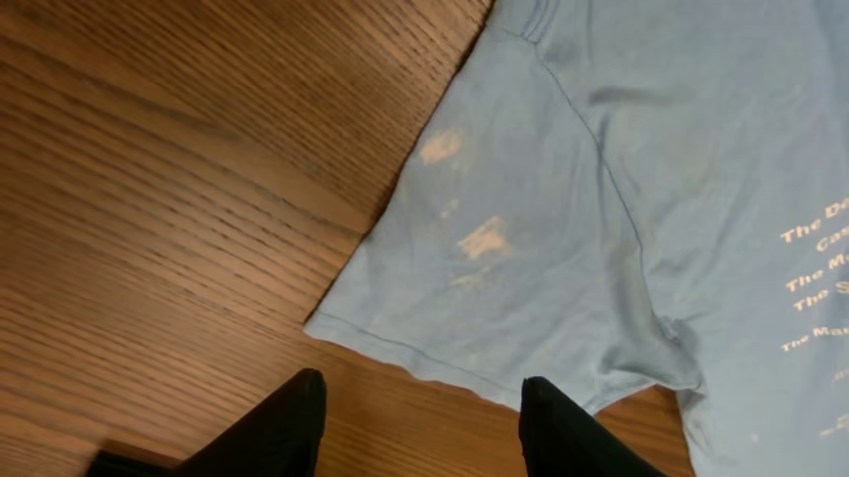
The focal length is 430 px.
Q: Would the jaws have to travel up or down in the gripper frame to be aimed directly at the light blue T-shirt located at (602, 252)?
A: Move down.
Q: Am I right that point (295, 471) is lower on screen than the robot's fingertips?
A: Yes.
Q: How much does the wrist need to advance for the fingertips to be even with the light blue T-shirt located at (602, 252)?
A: About 133 millimeters, forward only.
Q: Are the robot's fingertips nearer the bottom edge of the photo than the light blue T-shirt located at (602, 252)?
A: Yes.
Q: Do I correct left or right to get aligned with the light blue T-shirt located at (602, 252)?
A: Confirmed: right.
